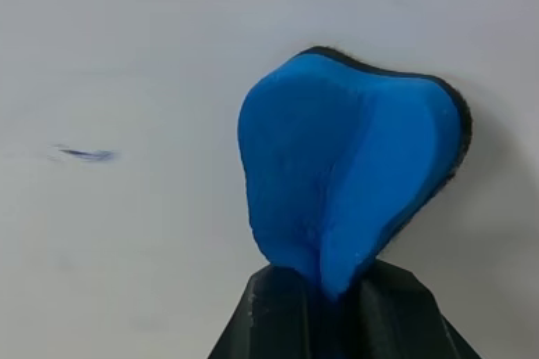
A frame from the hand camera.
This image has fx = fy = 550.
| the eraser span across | 4 cm |
